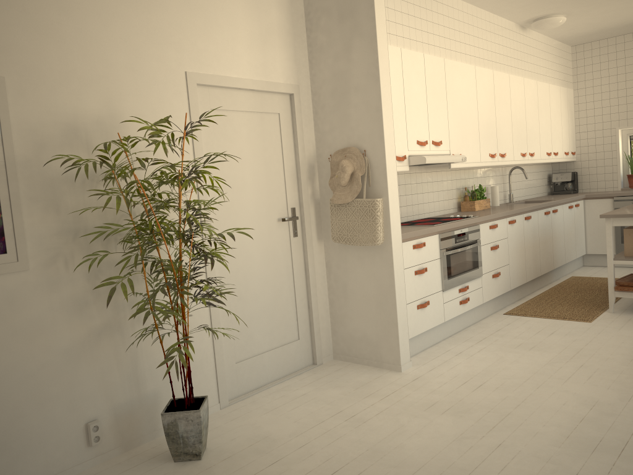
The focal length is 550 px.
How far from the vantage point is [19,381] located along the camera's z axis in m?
2.51

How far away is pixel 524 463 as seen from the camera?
2.44 m

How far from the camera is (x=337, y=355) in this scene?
412 centimetres

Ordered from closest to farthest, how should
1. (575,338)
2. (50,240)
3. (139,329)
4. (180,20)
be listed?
(50,240) < (139,329) < (180,20) < (575,338)

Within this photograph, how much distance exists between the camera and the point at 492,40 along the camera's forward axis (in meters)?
5.54

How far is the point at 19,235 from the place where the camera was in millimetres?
2497

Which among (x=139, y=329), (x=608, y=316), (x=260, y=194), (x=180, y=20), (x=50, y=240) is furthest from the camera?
(x=608, y=316)

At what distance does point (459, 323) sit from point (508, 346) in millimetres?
545

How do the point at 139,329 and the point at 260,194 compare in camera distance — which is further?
the point at 260,194

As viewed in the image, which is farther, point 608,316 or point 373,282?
point 608,316

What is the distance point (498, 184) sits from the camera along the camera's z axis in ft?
20.9

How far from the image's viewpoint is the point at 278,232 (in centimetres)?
379

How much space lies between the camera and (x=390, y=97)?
12.0 feet

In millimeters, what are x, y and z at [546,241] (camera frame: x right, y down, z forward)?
(2498, 88, 5962)

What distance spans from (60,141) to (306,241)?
1.80m

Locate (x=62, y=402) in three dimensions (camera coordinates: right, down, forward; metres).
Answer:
(-1.23, 0.82, 2.65)

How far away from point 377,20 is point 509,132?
281 cm

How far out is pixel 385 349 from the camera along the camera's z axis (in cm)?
381

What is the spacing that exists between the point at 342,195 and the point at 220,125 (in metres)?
0.95

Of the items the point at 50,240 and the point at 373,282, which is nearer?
the point at 50,240

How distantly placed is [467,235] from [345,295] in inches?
49.9

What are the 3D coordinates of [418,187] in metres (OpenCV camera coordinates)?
(0.95, -0.42, 5.08)

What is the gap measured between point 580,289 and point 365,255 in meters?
3.13
